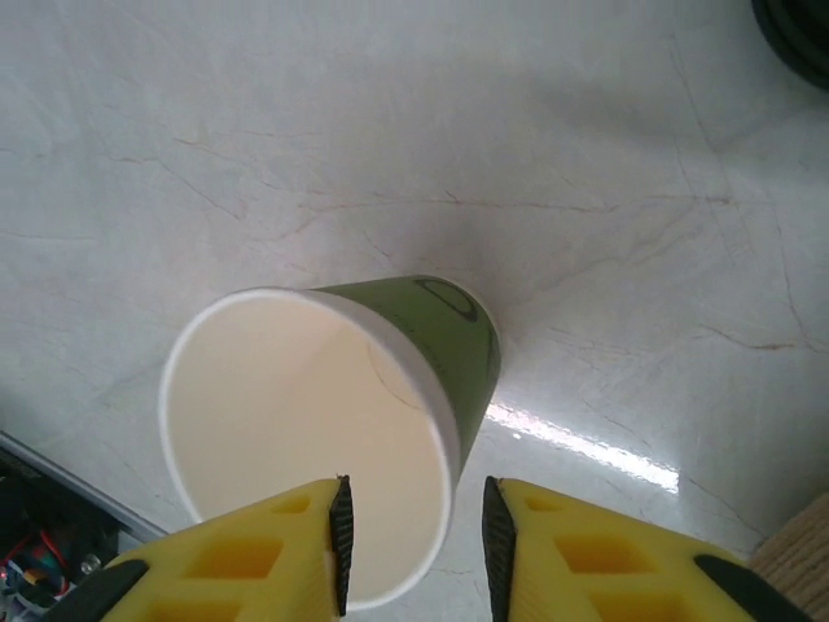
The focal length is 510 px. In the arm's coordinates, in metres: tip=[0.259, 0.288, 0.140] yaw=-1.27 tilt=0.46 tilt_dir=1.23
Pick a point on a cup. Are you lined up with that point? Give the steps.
Cup: at (364, 381)
Going straight down, the gripper lands at: (452, 452)
Error right in the picture: about -0.065 m
Error up in the picture: about -0.017 m (measured in the arm's xy plane; from this camera angle, the point appears above the landing spot)
Picture right, in the arm's axes = (cos(yaw), sin(yaw)) = (cos(-1.27), sin(-1.27)) = (0.296, -0.955)
Picture up, in the arm's axes = (-sin(yaw), cos(yaw)) = (0.955, 0.296)
Move = error right * picture right + error up * picture up = -0.065 * (0.296, -0.955) + (-0.017) * (0.955, 0.296) = (-0.035, 0.057) m
Target = tip + move = (0.259, 0.288) + (-0.035, 0.057) = (0.224, 0.345) m
Length of the move = sqrt((-0.035)^2 + 0.057^2) = 0.067 m
Lined up (within 0.02 m)? 0.067 >= 0.02, so no
